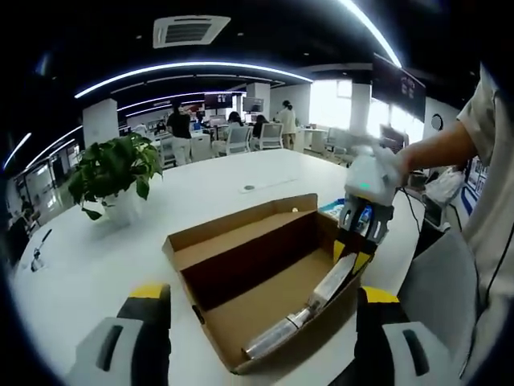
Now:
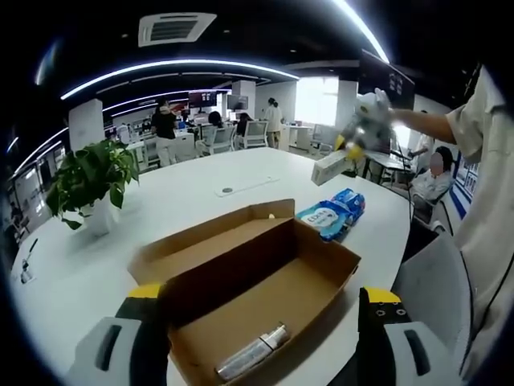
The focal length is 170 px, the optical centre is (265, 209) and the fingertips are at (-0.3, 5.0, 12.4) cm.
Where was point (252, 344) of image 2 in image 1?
[279, 324]
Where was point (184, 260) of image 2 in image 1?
[211, 248]
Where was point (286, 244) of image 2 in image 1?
[309, 234]
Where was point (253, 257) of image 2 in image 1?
[280, 245]
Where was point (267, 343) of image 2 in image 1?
[294, 323]
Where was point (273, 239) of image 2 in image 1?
[297, 229]
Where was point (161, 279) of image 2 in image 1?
[188, 264]
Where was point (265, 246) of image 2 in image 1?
[291, 235]
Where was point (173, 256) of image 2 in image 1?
[200, 244]
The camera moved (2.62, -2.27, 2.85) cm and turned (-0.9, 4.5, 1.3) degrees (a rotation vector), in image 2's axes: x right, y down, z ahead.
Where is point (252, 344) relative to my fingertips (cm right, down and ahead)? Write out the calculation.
Match in image 1: (279, 324)
Lens distortion: too large to triangulate
Depth ≈ 17.3 cm
Right of the camera ≈ -1.7 cm
Down from the camera ≈ 17.9 cm
Offset = (right, down, depth) − fingertips = (-1.7, 17.9, 17.3) − (-0.3, 5.0, 12.4) = (-1.4, 12.9, 4.9) cm
Between the fingers? no
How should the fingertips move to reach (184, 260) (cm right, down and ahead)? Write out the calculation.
Match in image 1: (211, 248)
Lens distortion: too large to triangulate
Depth ≈ 25.4 cm
Right of the camera ≈ -13.6 cm
Down from the camera ≈ 8.6 cm
Offset = (right, down, depth) − fingertips = (-13.6, 8.6, 25.4) − (-0.3, 5.0, 12.4) = (-13.3, 3.6, 13.0) cm
Between the fingers? no
